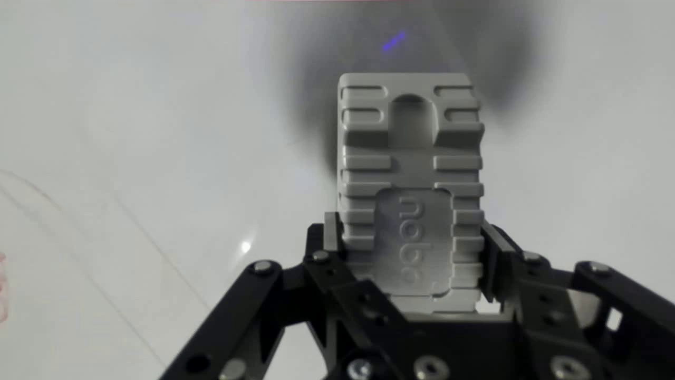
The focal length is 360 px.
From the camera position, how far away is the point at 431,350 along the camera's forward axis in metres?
0.077

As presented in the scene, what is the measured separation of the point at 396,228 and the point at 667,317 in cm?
8.0

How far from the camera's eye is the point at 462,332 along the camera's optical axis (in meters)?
0.092

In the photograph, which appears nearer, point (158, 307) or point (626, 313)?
point (626, 313)

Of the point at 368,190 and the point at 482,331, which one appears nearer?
the point at 482,331

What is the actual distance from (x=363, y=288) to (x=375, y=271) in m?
0.042

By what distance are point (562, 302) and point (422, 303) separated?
5.5cm

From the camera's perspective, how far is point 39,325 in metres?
0.237

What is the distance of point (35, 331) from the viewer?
238mm

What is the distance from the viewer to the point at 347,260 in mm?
140

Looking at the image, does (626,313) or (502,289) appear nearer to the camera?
(626,313)

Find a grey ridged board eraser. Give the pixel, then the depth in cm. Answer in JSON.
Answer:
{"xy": [411, 158], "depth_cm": 14.1}

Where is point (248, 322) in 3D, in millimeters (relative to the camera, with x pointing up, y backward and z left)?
(-34, -93, 22)

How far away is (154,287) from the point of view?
0.778 ft

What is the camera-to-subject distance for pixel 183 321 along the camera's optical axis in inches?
9.63

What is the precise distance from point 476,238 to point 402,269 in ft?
0.101

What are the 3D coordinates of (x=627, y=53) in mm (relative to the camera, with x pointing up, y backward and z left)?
(86, -229, -188)

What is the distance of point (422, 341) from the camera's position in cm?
8.0
